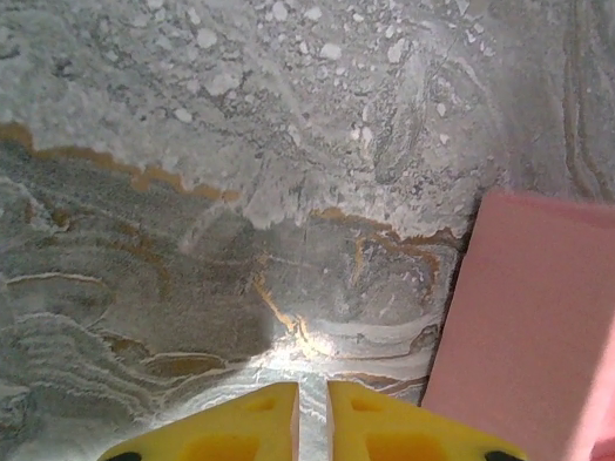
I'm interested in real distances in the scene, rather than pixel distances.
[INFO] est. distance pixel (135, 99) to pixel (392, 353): 8.7 cm
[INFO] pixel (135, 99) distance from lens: 7.6 cm
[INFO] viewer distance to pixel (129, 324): 8.6 cm
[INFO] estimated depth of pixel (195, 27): 7.7 cm
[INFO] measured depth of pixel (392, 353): 12.1 cm
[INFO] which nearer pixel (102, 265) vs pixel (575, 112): pixel (102, 265)
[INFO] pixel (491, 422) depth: 11.1 cm
